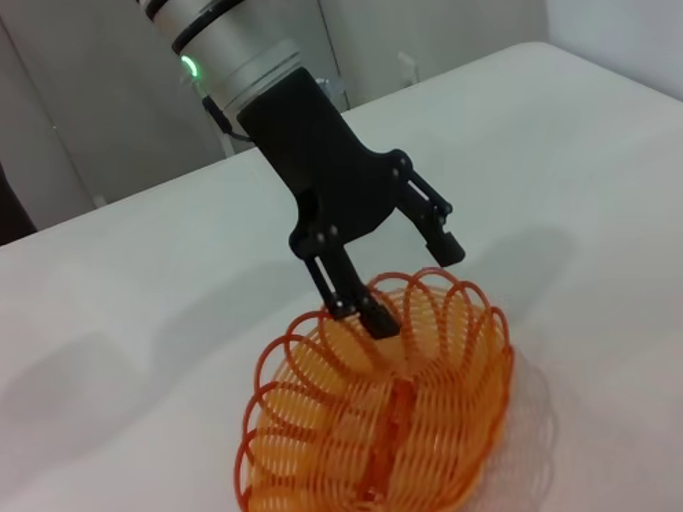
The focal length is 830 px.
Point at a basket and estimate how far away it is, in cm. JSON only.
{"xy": [378, 416], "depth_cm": 46.6}
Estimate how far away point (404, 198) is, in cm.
45.9
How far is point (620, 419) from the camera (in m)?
0.444
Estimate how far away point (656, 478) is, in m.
0.409
